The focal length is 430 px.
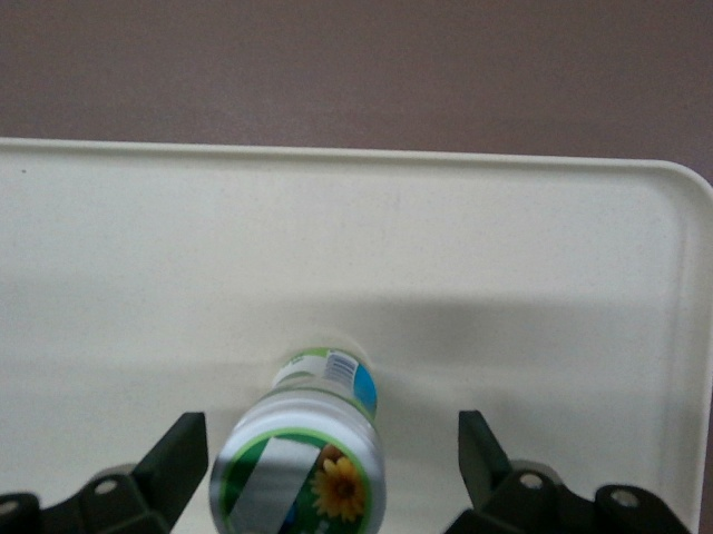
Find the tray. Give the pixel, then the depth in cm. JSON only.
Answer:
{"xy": [535, 289], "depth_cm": 20.8}

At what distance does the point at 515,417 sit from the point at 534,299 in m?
0.060

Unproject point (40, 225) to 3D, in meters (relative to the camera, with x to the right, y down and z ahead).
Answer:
(-0.158, -0.021, 0.209)

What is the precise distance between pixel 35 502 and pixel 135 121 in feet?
0.562

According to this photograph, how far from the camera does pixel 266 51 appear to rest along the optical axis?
0.204 metres

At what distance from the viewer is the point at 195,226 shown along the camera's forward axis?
208 mm

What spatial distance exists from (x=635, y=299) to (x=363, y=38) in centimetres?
18.2

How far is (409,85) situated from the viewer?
204mm

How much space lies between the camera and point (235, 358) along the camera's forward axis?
0.212 meters

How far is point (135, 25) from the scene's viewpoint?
0.671 feet

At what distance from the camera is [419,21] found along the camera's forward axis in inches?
7.98

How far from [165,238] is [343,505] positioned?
0.149 meters

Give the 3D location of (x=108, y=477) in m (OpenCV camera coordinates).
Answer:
(-0.059, 0.049, 0.099)

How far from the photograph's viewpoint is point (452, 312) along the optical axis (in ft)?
0.687

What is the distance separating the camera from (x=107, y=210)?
20.8cm
